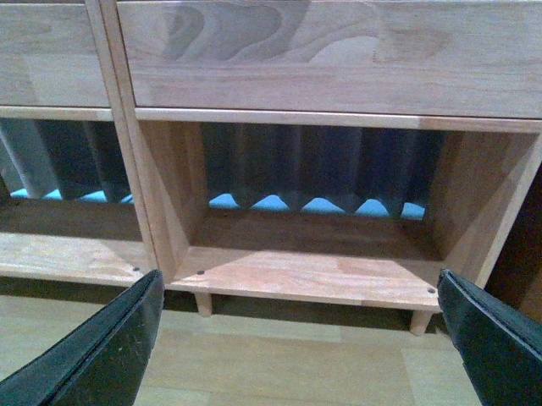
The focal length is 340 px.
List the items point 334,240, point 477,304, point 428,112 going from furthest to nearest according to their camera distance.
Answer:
point 334,240 > point 428,112 > point 477,304

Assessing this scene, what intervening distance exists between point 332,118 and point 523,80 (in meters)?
0.225

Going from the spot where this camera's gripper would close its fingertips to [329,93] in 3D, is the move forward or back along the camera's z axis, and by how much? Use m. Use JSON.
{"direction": "forward", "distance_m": 0.324}

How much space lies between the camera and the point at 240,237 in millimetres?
799

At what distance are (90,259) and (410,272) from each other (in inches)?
26.78

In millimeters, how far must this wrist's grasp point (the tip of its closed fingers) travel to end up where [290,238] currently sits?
702

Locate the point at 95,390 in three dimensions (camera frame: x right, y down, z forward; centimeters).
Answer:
(-3.6, 3.8, 6.9)

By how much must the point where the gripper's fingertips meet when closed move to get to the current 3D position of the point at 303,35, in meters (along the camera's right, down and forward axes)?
(0.030, -0.224, 0.293)

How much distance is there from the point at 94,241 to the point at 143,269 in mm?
177

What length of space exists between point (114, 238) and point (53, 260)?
5.07 inches

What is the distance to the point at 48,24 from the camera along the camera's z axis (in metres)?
0.421

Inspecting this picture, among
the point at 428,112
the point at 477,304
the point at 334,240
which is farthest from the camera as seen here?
the point at 334,240

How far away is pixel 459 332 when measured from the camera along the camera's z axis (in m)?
0.091

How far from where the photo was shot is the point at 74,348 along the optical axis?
0.223 feet

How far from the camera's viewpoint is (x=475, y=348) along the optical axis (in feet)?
0.278

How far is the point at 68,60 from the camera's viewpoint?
44.1 centimetres

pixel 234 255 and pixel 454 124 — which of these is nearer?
pixel 454 124

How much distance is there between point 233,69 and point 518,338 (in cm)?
41.7

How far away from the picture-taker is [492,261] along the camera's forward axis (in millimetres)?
532

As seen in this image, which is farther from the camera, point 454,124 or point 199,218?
point 199,218

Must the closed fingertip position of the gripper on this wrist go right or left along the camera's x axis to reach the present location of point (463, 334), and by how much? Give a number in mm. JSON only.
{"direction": "right", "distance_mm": 43}

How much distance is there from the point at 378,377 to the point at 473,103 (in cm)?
50.1

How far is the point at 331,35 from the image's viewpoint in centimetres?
39.0

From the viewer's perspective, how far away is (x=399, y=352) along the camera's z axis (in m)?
0.671

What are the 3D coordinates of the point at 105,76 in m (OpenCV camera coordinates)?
(-0.210, -0.166, 0.424)

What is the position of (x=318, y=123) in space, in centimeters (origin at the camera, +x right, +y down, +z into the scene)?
(6.2, -11.1, 44.5)
